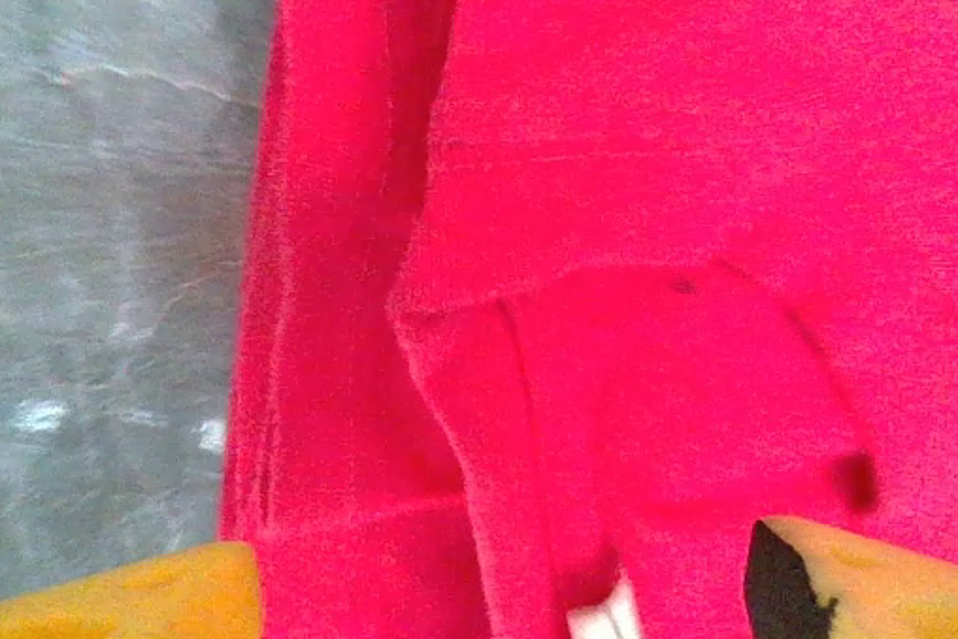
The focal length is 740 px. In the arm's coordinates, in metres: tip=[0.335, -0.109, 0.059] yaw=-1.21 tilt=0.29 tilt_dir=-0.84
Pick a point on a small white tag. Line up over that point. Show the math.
Small white tag: pixel (606, 632)
Going straight down, the gripper lands at: (440, 406)
Error right in the image ≈ 0.024 m
Error up in the image ≈ -0.038 m
Image right, in the arm's axes = (cos(yaw), sin(yaw)) = (cos(-1.21), sin(-1.21)) = (0.353, -0.936)
Image up, in the arm's axes = (-sin(yaw), cos(yaw)) = (0.936, 0.353)
Move = error right · image right + error up · image up = 0.024 · (0.353, -0.936) + (-0.038) · (0.936, 0.353) = (-0.027, -0.036) m
Goal = tip + move = (0.335, -0.109) + (-0.027, -0.036) = (0.308, -0.145) m
Distance to move = √((-0.027)² + (-0.036)²) = 0.045 m
Lined up already (within 0.02 m)? 0.045 ≥ 0.02, so no
